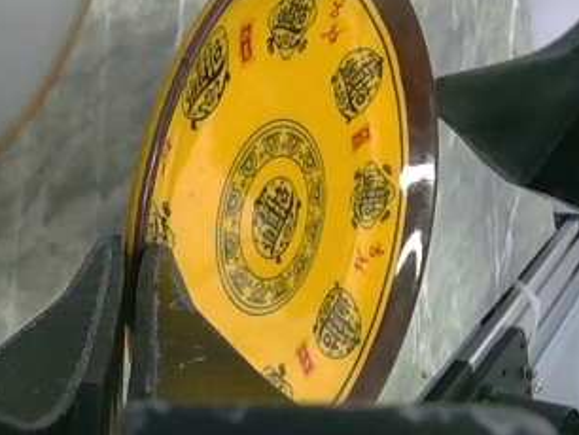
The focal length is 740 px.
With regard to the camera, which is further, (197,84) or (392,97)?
(392,97)

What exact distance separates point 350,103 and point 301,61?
2.9cm

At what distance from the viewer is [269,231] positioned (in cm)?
21.6

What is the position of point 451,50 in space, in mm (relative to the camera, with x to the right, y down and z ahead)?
(110, -117, 529)

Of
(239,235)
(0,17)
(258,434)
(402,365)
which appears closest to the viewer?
(258,434)

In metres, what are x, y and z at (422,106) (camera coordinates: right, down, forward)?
(0.043, -0.037, 0.251)

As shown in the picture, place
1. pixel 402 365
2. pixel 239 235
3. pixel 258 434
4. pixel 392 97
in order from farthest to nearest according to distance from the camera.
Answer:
pixel 402 365
pixel 392 97
pixel 239 235
pixel 258 434

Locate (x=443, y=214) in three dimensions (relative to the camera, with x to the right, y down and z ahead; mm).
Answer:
(102, -3, 526)

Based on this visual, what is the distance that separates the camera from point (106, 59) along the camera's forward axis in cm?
27.7

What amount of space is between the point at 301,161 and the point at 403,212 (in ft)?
0.17

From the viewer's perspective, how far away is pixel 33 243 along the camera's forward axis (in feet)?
0.83

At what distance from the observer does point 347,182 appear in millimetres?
241

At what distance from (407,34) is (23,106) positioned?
0.12 m

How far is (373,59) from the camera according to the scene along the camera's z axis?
23.2 cm

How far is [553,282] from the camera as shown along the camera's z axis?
0.71 meters

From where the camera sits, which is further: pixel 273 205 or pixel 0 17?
pixel 273 205

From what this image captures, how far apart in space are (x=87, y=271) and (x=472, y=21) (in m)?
0.49

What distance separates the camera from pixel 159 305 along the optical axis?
0.10 m

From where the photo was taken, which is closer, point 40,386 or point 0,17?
point 40,386

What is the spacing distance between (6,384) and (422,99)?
197mm

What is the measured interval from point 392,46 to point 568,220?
57.3 cm

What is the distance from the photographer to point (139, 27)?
291 mm

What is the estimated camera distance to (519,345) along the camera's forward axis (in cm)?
61.8
